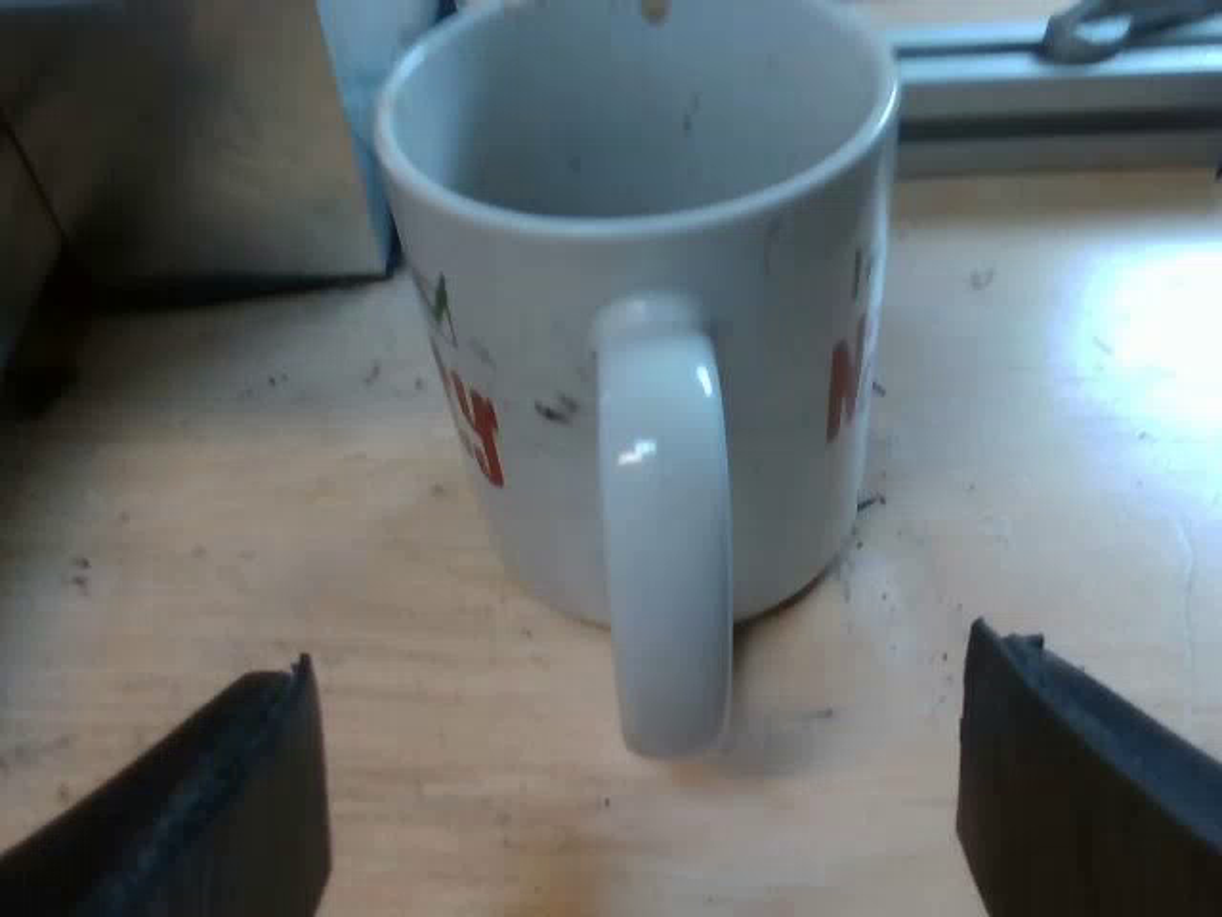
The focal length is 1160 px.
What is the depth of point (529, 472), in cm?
20.1
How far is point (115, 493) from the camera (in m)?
0.262
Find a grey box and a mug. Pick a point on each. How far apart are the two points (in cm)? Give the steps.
Grey box: pixel (172, 134), depth ≈ 27.6 cm
Mug: pixel (640, 287), depth ≈ 16.7 cm
Offset across the image ≈ 12.1 cm
Depth offset = 27.6 − 16.7 = 10.9 cm
Straight-line distance = √(offset across the image² + depth offset²) = √(12.1² + 10.9²) = 16.3 cm
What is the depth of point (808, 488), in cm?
20.7
